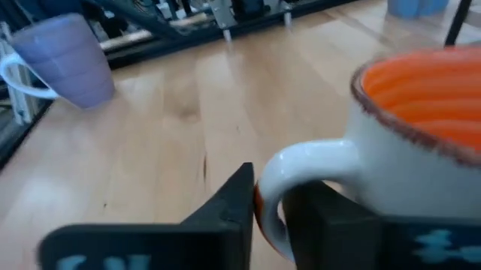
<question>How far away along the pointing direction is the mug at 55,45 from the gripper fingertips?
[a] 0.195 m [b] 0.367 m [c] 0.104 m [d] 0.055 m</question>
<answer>a</answer>
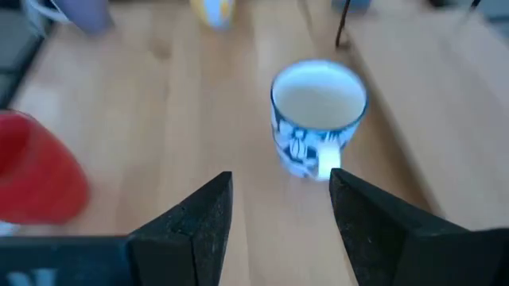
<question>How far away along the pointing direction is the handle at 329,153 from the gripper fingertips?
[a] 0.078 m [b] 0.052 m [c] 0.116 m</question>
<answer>c</answer>
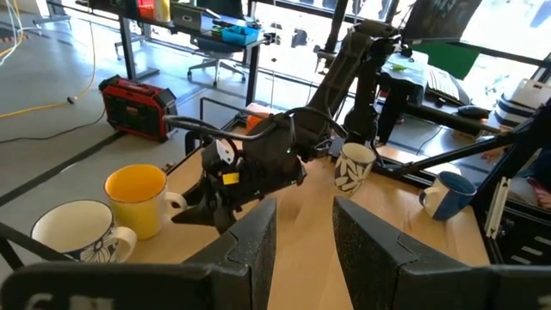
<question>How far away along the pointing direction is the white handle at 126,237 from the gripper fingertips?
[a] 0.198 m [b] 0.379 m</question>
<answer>a</answer>
